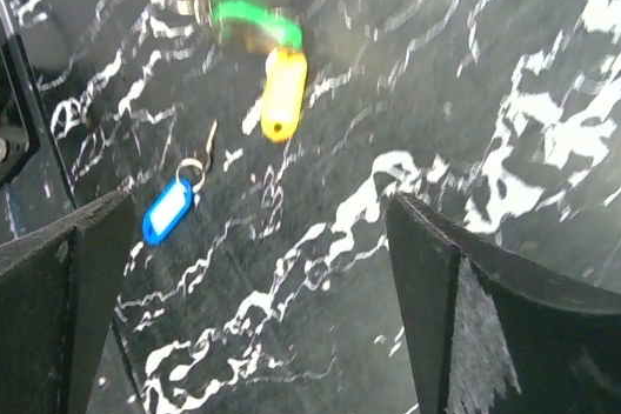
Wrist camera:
Operator: How long is the yellow key tag at (x=288, y=69) in actual size? (Unit: cm)
Robot: 5.1 cm.
Operator: Depth of the yellow key tag at (x=288, y=69) from the viewer? (Unit: cm)
Robot: 27.6 cm.
